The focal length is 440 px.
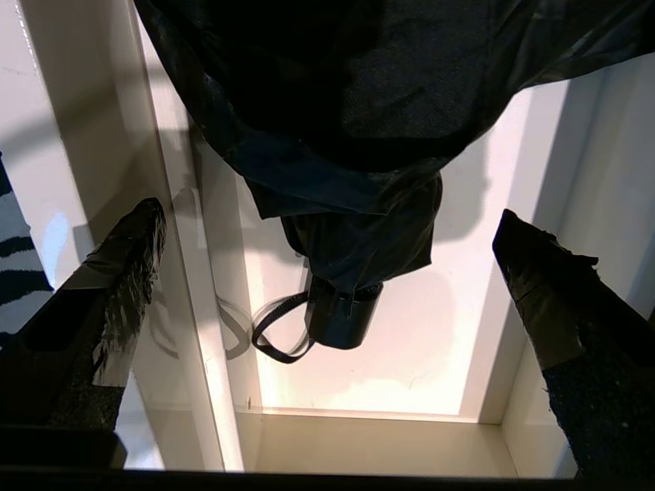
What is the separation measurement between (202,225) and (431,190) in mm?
95

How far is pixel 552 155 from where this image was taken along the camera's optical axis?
227mm

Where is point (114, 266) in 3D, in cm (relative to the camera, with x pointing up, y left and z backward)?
(-0.5, 4.8, -9.6)

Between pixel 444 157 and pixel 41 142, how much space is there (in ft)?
0.36

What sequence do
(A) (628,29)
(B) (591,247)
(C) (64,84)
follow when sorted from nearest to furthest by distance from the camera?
1. (C) (64,84)
2. (A) (628,29)
3. (B) (591,247)

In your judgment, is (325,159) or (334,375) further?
(334,375)

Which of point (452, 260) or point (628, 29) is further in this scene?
point (452, 260)

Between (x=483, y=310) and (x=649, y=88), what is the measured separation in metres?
0.14

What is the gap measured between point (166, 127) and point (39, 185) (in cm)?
5.8

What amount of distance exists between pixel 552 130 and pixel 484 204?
0.154ft

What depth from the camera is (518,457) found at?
11.75 inches

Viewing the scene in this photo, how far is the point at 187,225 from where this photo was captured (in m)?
0.18

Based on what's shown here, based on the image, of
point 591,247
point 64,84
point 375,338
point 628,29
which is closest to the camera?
point 64,84

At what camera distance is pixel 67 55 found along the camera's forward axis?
10.3cm

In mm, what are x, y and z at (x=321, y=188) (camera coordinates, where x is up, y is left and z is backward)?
(17, 2, -129)

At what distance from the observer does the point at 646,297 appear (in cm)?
18.7

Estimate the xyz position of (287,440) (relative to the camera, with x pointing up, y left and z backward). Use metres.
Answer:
(-0.141, 0.030, -0.313)

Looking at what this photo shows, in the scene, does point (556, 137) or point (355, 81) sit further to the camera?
point (556, 137)

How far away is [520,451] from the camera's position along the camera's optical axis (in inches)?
11.60

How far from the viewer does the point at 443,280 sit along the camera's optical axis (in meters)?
0.27

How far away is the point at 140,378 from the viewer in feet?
0.47

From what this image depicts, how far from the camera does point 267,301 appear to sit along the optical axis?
0.28 metres

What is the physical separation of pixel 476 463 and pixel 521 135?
217 mm
